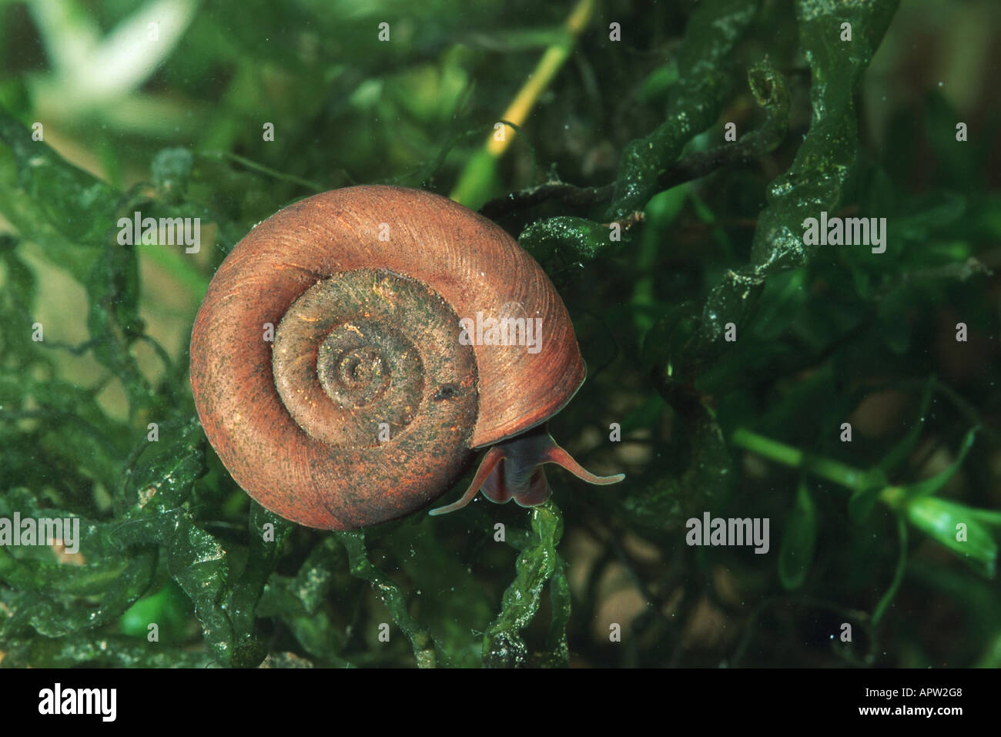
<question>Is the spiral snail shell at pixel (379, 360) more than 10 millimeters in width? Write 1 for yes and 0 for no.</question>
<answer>1</answer>
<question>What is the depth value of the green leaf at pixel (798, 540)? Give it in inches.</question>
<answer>2.5 inches.</answer>
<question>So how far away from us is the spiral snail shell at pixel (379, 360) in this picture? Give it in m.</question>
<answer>I'd estimate 0.046 meters.</answer>
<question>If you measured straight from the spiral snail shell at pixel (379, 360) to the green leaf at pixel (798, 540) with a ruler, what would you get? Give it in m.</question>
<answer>~0.042 meters</answer>
